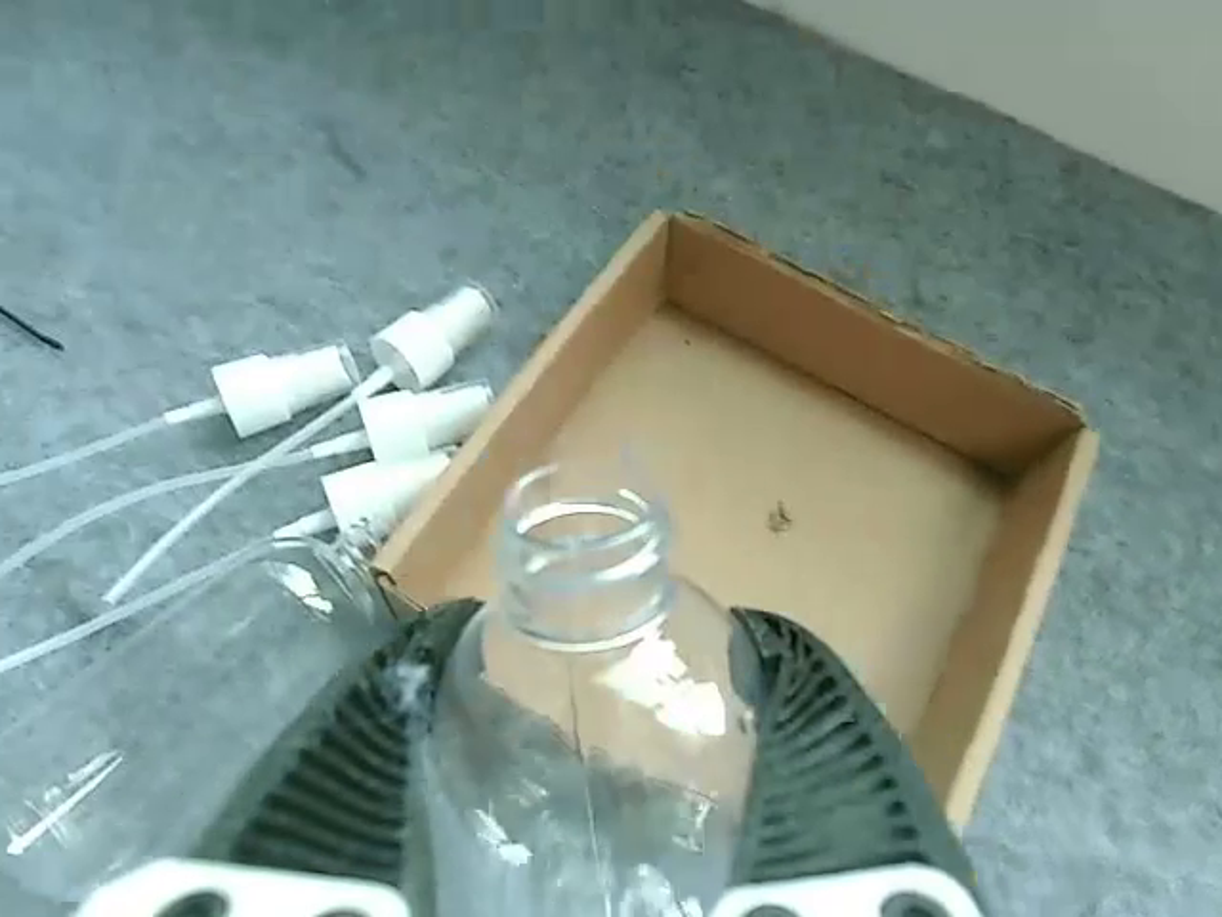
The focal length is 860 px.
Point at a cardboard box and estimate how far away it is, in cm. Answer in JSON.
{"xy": [927, 476], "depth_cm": 29.4}
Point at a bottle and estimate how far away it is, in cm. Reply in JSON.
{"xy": [569, 765], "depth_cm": 10.1}
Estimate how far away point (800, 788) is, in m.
0.088
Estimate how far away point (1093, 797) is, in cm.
24.7
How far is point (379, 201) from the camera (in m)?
0.332
